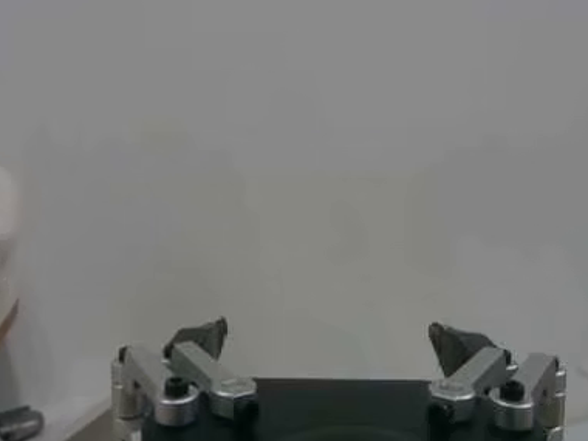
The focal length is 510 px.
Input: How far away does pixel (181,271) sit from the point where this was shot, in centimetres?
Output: 75.1 centimetres or so.
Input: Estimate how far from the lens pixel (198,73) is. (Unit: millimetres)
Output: About 729 millimetres from the camera.
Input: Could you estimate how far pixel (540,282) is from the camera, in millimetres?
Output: 661 millimetres from the camera.
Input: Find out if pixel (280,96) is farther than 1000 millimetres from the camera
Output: No
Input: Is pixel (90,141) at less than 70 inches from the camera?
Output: Yes
